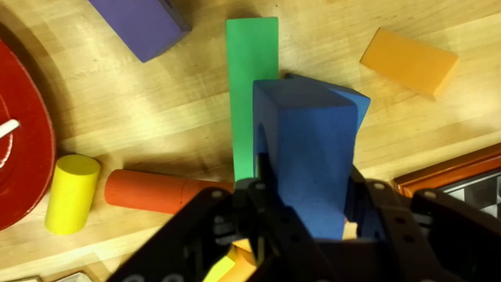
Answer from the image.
Would you say the long green block at (251, 32) or the yellow cylinder is farther from the camera? the yellow cylinder
How long is the yellow cylinder from one end to the other? A rough figure will do. 8 cm
How far away from the viewer does the blue block at (305, 118) sit? A rough figure will do. 13 cm
Tell me how far it is between the yellow cylinder at (77, 167) and the blue block at (305, 118). A rough figure will do. 25 cm
